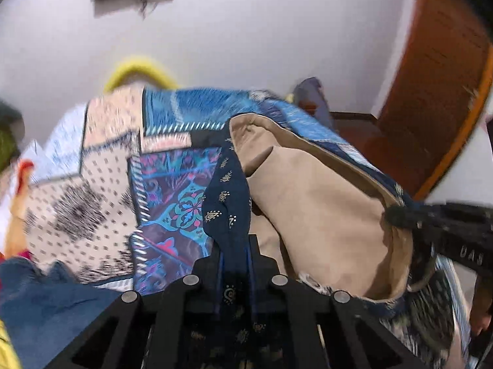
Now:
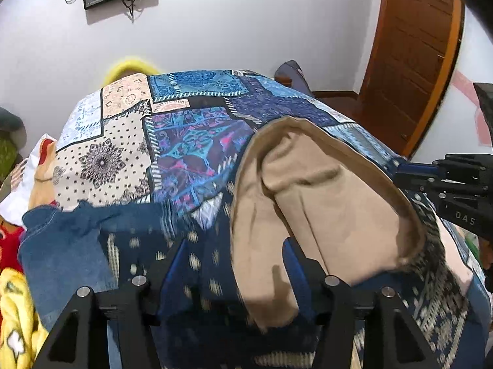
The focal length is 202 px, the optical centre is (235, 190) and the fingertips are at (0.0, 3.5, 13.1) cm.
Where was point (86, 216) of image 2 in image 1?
[58, 293]
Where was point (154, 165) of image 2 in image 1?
[138, 236]
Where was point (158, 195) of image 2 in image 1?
[141, 284]
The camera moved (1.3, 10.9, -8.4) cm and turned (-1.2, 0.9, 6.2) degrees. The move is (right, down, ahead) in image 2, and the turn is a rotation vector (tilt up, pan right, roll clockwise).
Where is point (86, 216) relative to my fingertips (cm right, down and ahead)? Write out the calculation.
Same point in image 1: (58, 293)
Lens distortion: too large to triangulate
Depth ~ 23.4 cm
Right of the camera ~ -21.8 cm
Down from the camera ~ 3.7 cm
Offset = (right, down, depth) - fingertips = (-21.8, 3.7, 23.4) - (0.0, 3.5, 13.1) = (-21.8, 0.2, 10.3) cm
Between the fingers? no
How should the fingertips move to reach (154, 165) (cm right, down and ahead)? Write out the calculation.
Same point in image 1: (138, 236)
Lens distortion: too large to triangulate
Depth ~ 31.6 cm
Right of the camera ~ -13.6 cm
Down from the camera ~ -4.2 cm
Offset = (right, down, depth) - fingertips = (-13.6, -4.2, 31.6) - (0.0, 3.5, 13.1) = (-13.6, -7.7, 18.5) cm
Between the fingers? no
